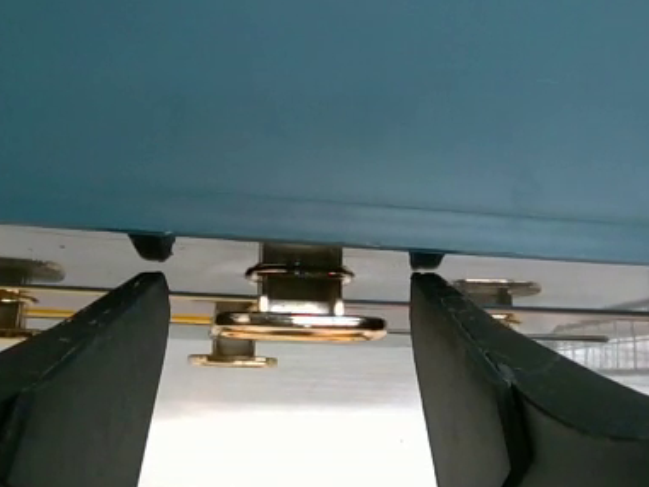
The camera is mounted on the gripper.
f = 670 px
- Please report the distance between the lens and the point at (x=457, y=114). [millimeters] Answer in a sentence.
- The range from the camera to the point at (x=457, y=114) is 130 mm.
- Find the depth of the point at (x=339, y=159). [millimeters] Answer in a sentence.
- In camera coordinates, the point at (x=339, y=159) has a depth of 122 mm.
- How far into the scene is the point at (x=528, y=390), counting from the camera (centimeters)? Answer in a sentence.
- The point at (x=528, y=390) is at a depth of 8.1 cm.
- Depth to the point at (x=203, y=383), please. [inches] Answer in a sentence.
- The point at (x=203, y=383) lies at roughly 13.0 in from the camera.
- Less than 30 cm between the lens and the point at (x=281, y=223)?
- yes
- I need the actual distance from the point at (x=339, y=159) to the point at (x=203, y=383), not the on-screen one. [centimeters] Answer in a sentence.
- The actual distance between the point at (x=339, y=159) and the point at (x=203, y=383) is close to 23.4 cm.
